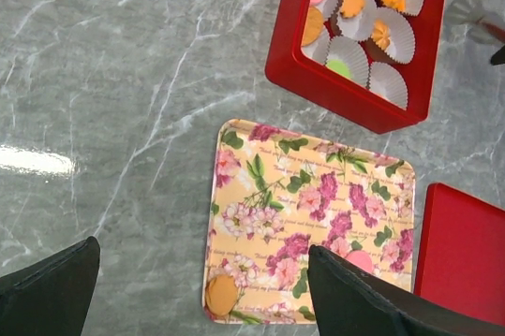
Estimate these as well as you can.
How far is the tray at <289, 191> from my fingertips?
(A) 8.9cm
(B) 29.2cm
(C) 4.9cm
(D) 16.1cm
B
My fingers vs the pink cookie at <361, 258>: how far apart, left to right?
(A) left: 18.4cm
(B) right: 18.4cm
B
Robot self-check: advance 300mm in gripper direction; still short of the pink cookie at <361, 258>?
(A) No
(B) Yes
A
